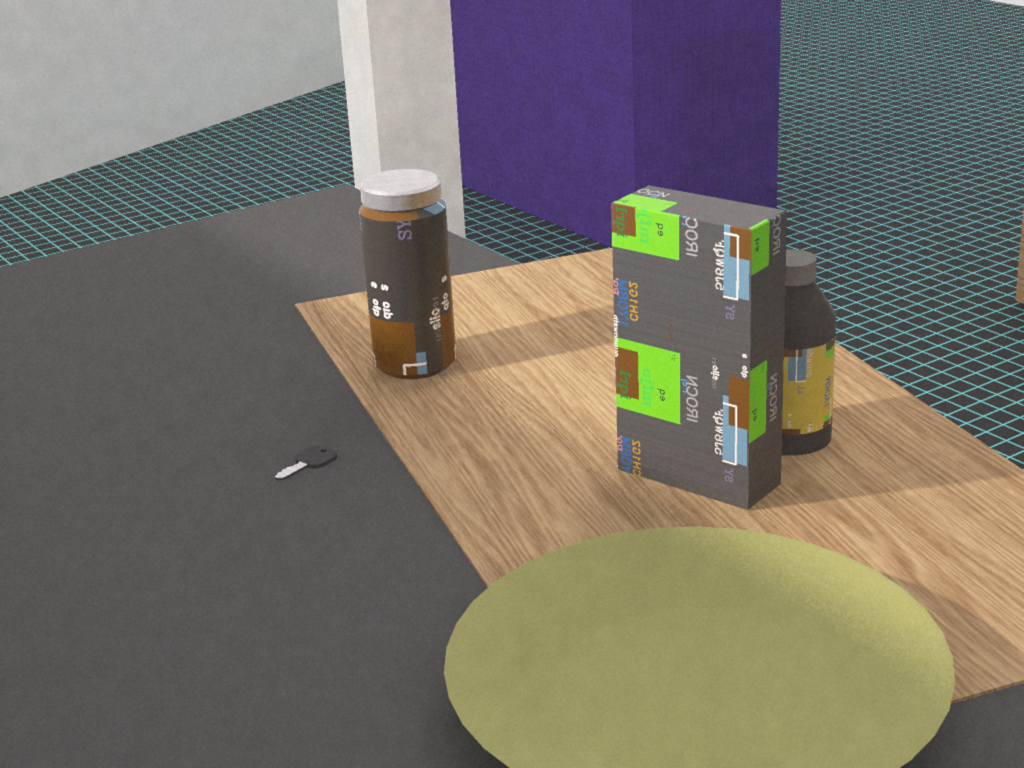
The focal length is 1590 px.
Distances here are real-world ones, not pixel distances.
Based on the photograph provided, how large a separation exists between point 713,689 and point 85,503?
43.8 cm

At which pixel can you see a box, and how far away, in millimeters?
(699, 342), 932 millimeters

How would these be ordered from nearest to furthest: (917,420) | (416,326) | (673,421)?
1. (673,421)
2. (917,420)
3. (416,326)

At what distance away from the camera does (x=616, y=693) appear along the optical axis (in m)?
0.789

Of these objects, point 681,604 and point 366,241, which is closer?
point 681,604

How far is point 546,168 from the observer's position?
4.034m

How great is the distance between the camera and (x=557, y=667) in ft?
2.662

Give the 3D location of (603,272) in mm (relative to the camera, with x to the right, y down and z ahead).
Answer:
(76, -93, 1331)

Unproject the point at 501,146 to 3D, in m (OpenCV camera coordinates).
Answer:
(-0.028, -0.623, 4.182)

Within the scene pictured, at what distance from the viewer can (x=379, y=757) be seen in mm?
762

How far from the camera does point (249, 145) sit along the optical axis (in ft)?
16.057

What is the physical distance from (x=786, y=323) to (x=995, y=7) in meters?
5.598

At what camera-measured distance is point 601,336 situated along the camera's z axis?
120.8 centimetres

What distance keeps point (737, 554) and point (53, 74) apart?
4.105 m

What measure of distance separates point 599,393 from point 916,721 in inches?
16.97

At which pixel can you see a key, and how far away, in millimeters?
(309, 460), 1042 millimeters

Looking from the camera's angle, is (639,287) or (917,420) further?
(917,420)

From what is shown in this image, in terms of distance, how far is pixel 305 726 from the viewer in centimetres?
78.7

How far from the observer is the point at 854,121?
4.799 m
